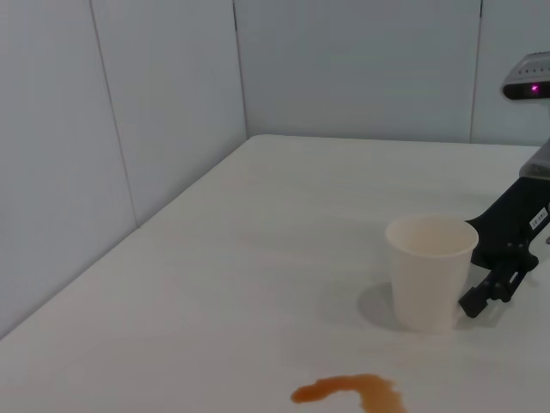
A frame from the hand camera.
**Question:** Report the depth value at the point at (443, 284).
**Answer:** 42.3 centimetres

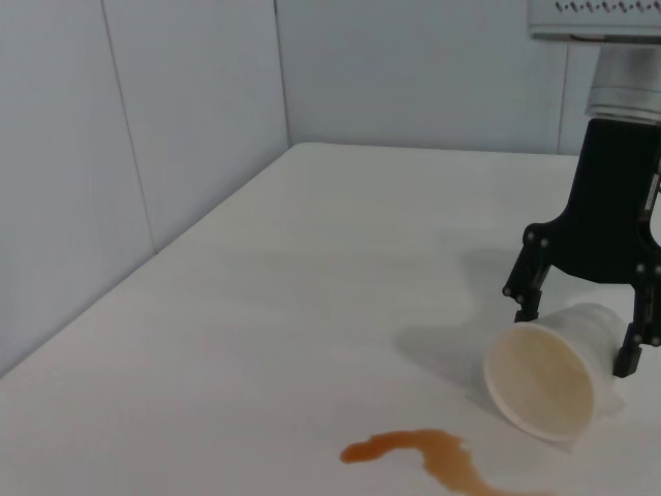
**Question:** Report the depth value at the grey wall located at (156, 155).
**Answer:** 65.0 centimetres

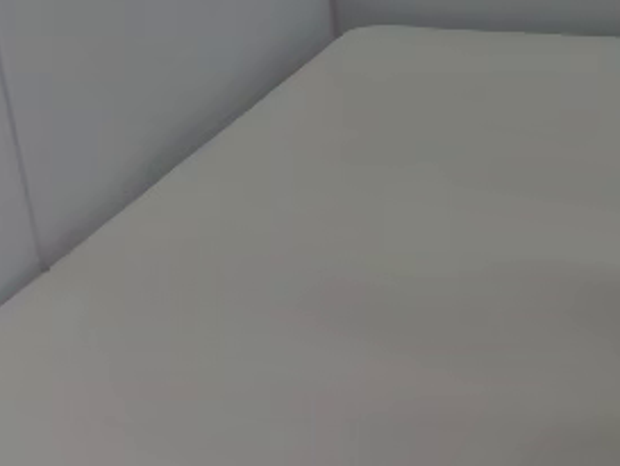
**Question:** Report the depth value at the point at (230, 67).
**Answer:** 84.8 centimetres

